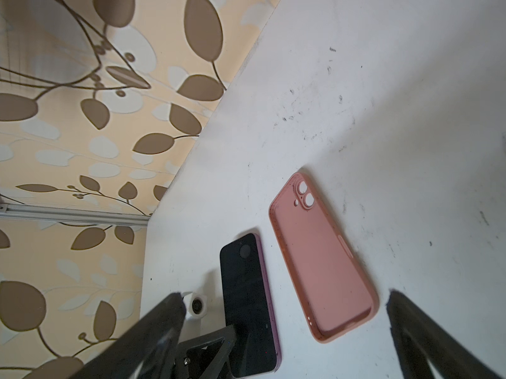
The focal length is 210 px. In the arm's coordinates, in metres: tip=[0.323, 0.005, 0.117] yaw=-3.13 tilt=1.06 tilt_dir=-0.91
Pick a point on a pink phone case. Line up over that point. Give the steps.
Pink phone case: at (335, 291)
Where the gripper would land: (385, 286)
Error right in the image ≈ -0.045 m
Error up in the image ≈ -0.008 m
Image right, in the arm's axes = (cos(yaw), sin(yaw)) = (cos(-3.13), sin(-3.13)) = (-1.000, -0.012)
Image up, in the arm's axes = (-sin(yaw), cos(yaw)) = (0.012, -1.000)
Move = error right × image right + error up × image up = -0.045 × (-1.000, -0.012) + (-0.008) × (0.012, -1.000) = (0.045, 0.009) m
Goal = tip + move = (0.323, 0.005) + (0.045, 0.009) = (0.368, 0.014) m
Distance to move = √(0.045² + 0.009²) = 0.046 m
Lined up before the move (within 0.02 m)? 0.046 ≥ 0.02, so no
